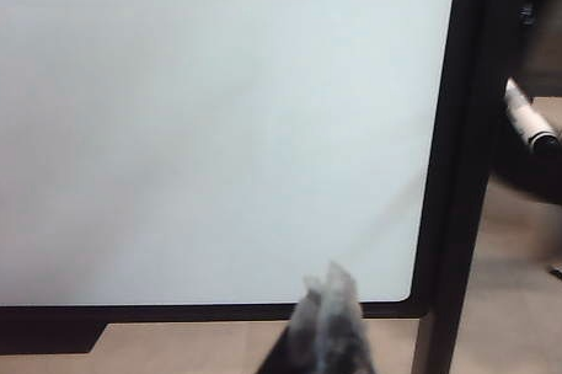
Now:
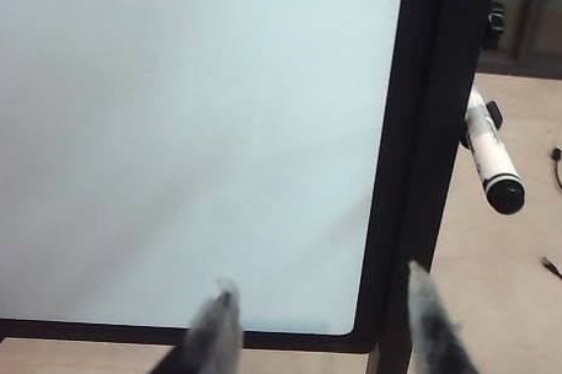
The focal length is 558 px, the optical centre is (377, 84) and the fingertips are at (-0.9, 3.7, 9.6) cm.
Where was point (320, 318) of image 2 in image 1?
[376, 288]
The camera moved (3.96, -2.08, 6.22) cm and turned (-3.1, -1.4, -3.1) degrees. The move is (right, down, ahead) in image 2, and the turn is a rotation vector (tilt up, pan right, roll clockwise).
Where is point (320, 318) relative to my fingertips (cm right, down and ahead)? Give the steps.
Same point in image 1: (376, 288)
Lens distortion: small
Corrected for the turn = (376, 288) rotated by (3.1, 1.4, 3.1) degrees = (380, 254)
Shift in y = 254 - 318 = -64 px
Pixels from centre = 254 - 84 = 170 px
Depth = (focal length * move down - pixels from centre * move ahead) / shift = (558 * (-2.08) - 170 * 6.22) / (-64) = (-1160.64 - 1057.4) / (-64) = -2218.04 / (-64) = 34.7 cm
Right of the camera ≈ -3.5 cm
Down from the camera ≈ 14.4 cm
From the fingertips = (right, down, depth) - fingertips = (-3.5, 14.4, 34.7) - (-0.9, 3.7, 9.6) = (-2.6, 10.7, 25.1) cm
Would the fingertips close on that exact spot? no
